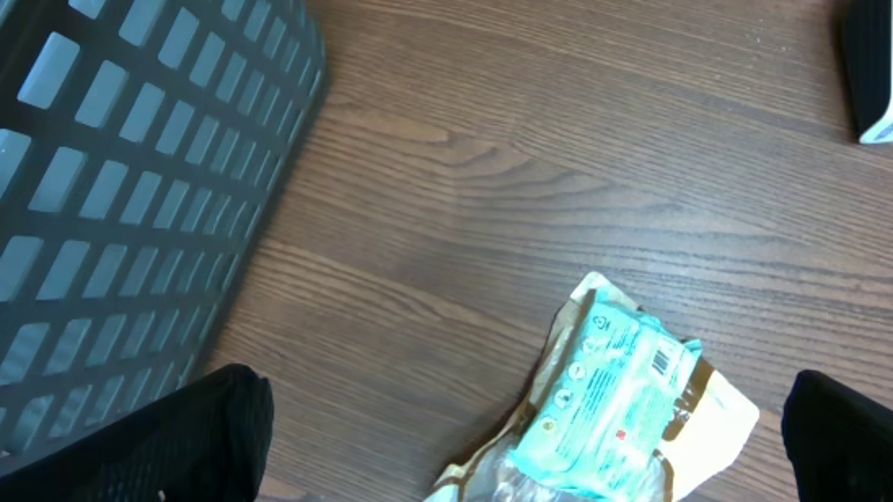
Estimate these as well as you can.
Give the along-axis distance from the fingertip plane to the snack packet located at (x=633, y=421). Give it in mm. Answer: I'd say 169 mm.
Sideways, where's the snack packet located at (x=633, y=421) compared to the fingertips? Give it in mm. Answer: It's 73 mm right.
